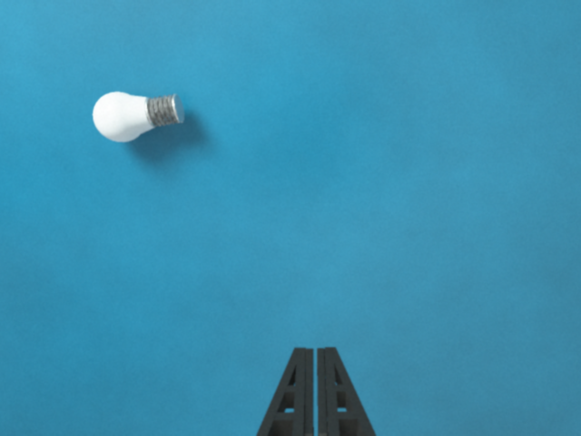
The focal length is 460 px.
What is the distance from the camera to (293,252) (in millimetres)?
220

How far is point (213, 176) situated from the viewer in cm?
20.9

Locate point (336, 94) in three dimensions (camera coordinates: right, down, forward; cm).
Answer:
(2.0, -5.2, 19.3)

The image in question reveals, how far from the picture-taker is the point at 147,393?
25.4 cm

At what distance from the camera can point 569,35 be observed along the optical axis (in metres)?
0.180

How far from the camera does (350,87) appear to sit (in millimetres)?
192

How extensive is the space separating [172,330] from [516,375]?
0.185 meters

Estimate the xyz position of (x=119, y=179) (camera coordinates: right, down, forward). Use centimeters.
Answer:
(-7.7, -1.7, 21.1)

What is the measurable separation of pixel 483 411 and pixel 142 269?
0.200 m

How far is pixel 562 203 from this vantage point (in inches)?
8.08

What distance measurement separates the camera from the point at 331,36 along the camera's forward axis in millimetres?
185

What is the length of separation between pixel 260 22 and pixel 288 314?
137 mm

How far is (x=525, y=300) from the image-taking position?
8.82 inches

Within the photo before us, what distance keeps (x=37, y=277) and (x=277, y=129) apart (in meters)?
0.139

